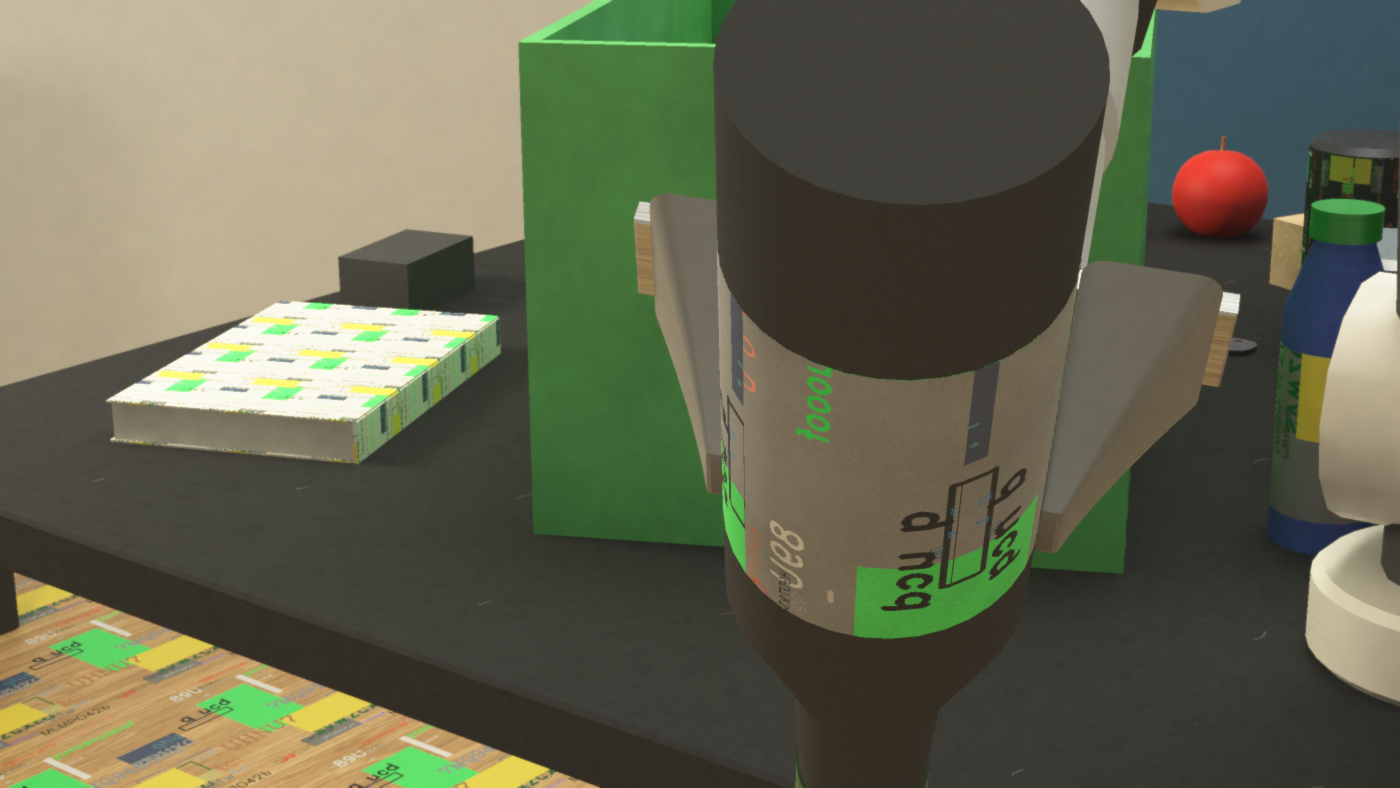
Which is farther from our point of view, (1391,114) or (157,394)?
(1391,114)

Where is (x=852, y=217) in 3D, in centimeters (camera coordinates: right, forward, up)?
(2.2, 33.0, 2.6)

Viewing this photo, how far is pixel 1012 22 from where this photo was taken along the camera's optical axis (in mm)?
349

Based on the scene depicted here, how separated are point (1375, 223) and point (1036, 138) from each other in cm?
66.0

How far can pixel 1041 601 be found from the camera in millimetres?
937

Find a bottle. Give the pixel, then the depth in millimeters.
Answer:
[893, 343], 350 millimeters

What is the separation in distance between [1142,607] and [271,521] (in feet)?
1.284

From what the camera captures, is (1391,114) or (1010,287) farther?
(1391,114)

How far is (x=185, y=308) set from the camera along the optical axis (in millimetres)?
3789

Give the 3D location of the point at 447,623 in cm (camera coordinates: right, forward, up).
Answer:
(-10.2, 91.9, -9.3)

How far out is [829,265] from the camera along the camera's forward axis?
13.38 inches

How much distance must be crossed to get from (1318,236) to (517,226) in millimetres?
3350

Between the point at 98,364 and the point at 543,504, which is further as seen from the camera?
the point at 98,364

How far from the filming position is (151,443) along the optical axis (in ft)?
3.731

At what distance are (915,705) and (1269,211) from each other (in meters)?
1.327

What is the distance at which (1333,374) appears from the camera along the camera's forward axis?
0.835 m

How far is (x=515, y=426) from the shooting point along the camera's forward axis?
45.76 inches

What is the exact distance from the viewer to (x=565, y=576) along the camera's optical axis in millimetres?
967
